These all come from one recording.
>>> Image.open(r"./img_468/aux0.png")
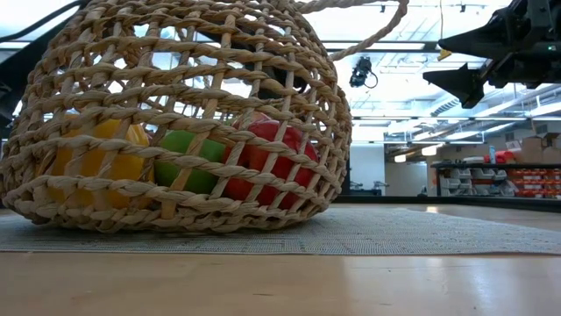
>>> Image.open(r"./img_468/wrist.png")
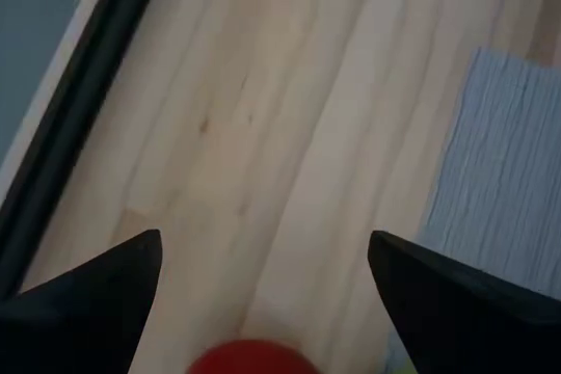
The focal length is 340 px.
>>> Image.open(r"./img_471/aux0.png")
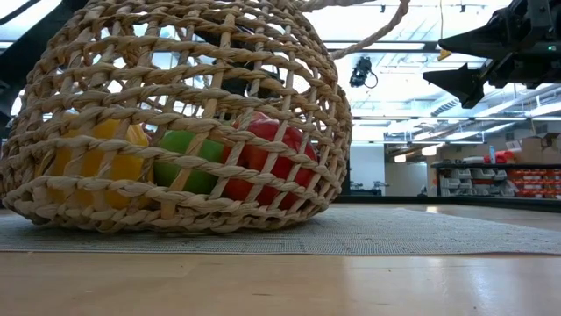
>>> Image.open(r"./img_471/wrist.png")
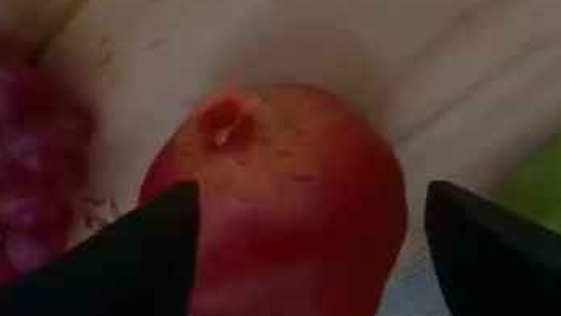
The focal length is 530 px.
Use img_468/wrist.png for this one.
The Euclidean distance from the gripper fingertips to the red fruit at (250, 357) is 3 in.
